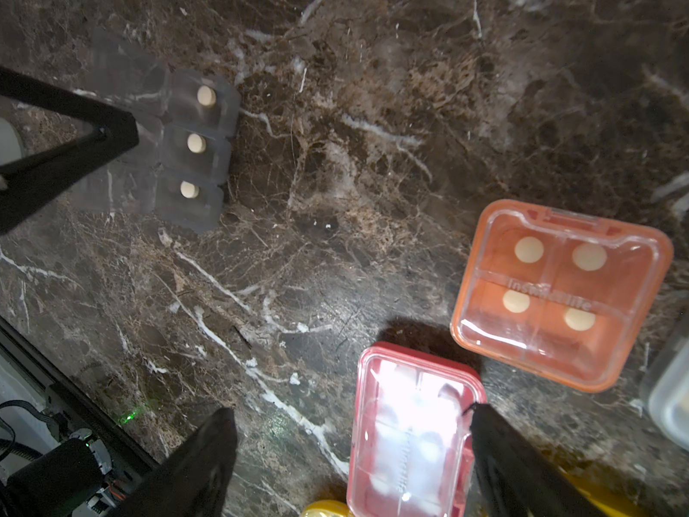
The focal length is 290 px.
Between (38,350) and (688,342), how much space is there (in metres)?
0.60

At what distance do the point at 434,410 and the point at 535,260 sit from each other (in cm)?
8.8

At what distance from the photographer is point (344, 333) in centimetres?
18.9

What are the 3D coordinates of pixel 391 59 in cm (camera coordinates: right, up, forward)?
(2.5, 9.6, 14.8)

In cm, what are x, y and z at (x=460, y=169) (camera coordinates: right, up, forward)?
(5.9, 4.2, 14.4)

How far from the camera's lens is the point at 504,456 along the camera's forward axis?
7.5 cm

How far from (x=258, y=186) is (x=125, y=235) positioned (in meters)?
0.15

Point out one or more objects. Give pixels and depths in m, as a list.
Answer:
- orange pillbox (564, 295): 0.125 m
- red pillbox (416, 429): 0.160 m

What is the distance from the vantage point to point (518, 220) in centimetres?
12.3

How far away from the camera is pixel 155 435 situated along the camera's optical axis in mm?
306

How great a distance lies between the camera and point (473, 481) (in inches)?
6.78

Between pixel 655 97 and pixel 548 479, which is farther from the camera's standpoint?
pixel 655 97

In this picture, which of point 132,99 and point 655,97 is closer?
point 655,97

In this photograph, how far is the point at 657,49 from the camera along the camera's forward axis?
10.8cm

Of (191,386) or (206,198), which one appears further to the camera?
(191,386)

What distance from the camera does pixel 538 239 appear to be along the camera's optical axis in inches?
4.85

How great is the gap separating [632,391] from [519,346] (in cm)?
5.7

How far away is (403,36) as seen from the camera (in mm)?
143
